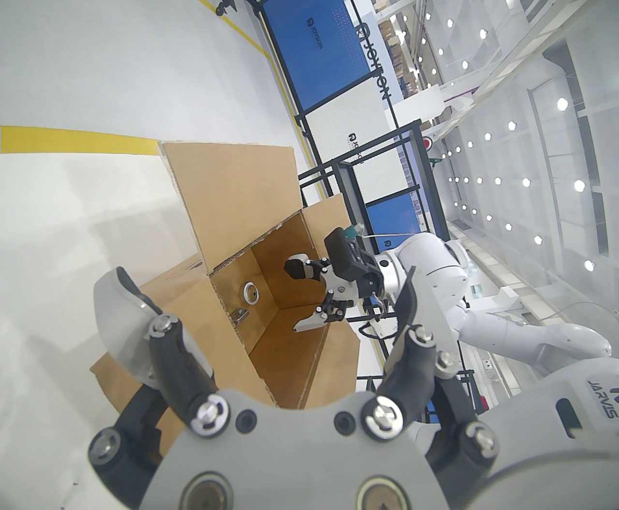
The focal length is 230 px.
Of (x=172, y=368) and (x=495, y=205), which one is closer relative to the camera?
(x=172, y=368)

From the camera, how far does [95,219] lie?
28.9 cm

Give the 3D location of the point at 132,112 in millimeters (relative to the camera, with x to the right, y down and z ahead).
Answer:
(-795, -716, 1072)

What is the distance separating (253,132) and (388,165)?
163.1 centimetres

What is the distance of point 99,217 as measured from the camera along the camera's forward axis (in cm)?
29.4

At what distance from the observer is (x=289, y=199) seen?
1.317 ft

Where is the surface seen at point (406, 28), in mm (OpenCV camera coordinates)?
(1933, -4019, 3724)

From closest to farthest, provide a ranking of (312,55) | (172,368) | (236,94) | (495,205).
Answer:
1. (172,368)
2. (236,94)
3. (312,55)
4. (495,205)

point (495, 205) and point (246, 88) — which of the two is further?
point (495, 205)

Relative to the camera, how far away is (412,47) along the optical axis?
13.522ft

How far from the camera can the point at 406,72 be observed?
392.5cm

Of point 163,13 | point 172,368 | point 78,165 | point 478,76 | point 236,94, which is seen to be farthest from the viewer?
point 478,76

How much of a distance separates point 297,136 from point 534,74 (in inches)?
153.54

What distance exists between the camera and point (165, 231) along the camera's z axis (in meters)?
0.375

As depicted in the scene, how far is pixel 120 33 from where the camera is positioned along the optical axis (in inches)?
43.08

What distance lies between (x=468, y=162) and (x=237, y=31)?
18.048ft

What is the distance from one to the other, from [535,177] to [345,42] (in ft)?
13.103

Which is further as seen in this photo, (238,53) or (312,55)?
(312,55)

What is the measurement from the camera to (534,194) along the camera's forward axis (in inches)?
153.57

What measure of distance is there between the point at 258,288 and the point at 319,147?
3028mm

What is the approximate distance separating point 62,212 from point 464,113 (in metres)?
5.844

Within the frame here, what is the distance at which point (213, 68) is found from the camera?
1.753 metres

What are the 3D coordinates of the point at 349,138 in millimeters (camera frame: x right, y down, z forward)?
(674, -1513, 2863)
